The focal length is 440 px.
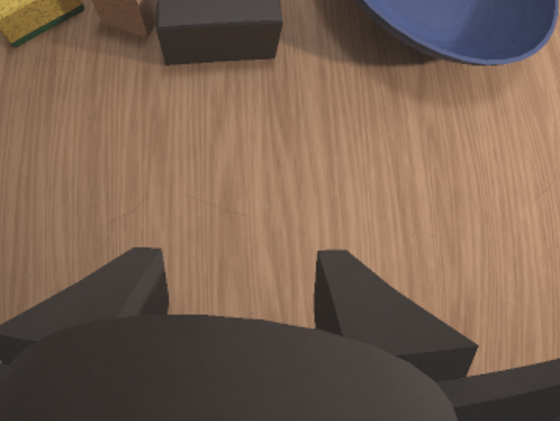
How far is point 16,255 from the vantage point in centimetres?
22.3

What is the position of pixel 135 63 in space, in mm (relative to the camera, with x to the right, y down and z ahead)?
(-88, -87, 247)

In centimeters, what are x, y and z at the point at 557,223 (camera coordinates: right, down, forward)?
(19.0, 1.4, 26.4)

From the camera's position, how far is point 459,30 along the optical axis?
27.1cm

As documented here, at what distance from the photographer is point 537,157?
0.883 feet

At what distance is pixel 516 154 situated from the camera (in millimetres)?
267

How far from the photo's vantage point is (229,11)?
0.695 ft

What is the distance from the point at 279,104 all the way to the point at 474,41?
0.144 m

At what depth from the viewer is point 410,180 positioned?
25.6 centimetres

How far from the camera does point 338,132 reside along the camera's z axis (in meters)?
0.255

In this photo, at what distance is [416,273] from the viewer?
248 millimetres

